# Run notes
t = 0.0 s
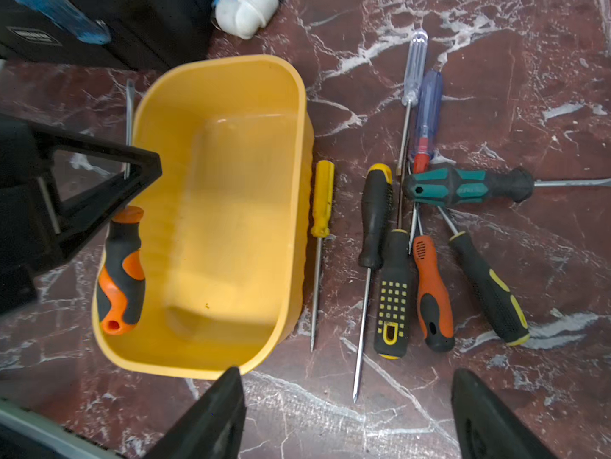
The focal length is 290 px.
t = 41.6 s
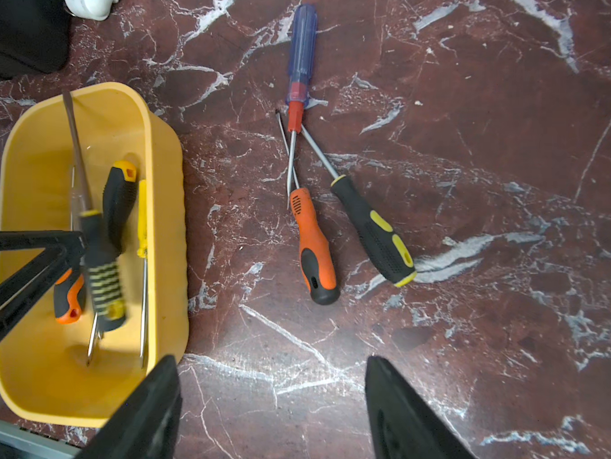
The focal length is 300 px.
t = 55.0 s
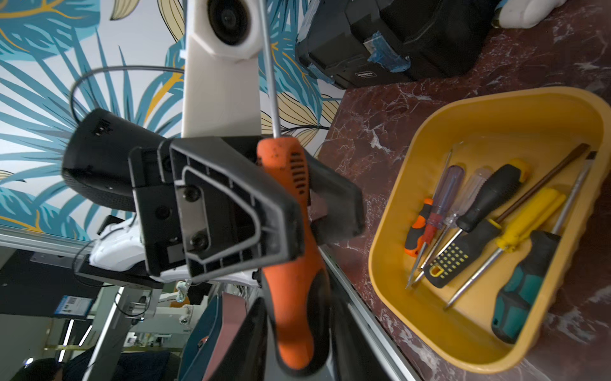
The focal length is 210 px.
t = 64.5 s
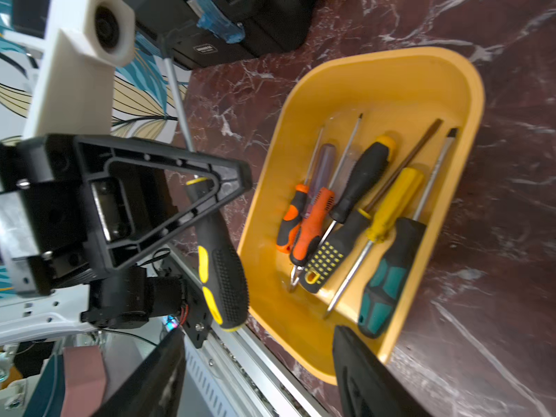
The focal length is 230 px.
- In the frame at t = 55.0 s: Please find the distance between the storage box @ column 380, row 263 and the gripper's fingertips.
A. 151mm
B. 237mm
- B. 237mm
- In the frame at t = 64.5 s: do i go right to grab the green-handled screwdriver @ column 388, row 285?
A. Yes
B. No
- A. Yes
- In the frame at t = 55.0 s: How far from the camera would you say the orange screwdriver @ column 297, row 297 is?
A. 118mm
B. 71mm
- B. 71mm
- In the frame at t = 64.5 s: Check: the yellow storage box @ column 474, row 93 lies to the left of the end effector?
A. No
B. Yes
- A. No
